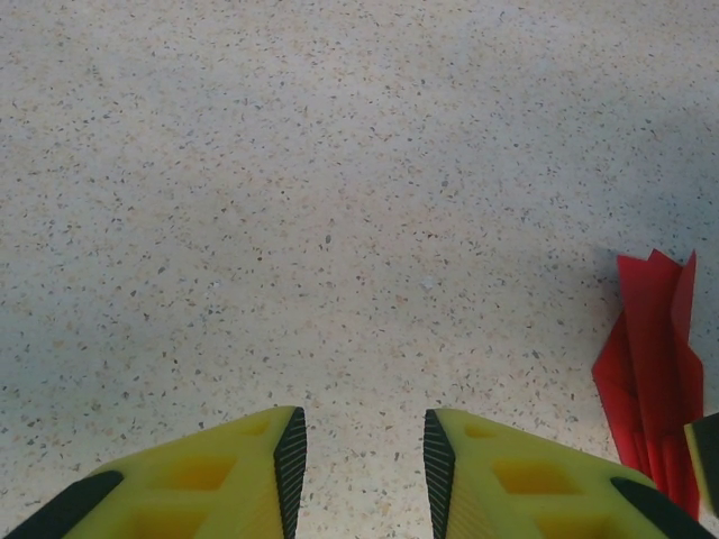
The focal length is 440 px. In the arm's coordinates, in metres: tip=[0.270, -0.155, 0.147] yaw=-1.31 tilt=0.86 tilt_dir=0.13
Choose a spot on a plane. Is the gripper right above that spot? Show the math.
Plane: pixel (657, 376)
Going straight down, the gripper lands at: (327, 435)
Error right in the picture ~ 0.184 m
Error up in the picture ~ 0.032 m
Picture right, in the arm's axes = (cos(yaw), sin(yaw)) = (cos(-1.31), sin(-1.31)) = (0.258, -0.966)
Picture up, in the arm's axes = (-sin(yaw), cos(yaw)) = (0.966, 0.258)
Move = error right * picture right + error up * picture up = 0.184 * (0.258, -0.966) + 0.032 * (0.966, 0.258) = (0.078, -0.169) m
Target = tip + move = (0.270, -0.155) + (0.078, -0.169) = (0.348, -0.324) m
Length of the move = sqrt(0.078**2 + (-0.169)**2) = 0.186 m
Lined up (within 0.02 m)? 0.186 >= 0.02, so no
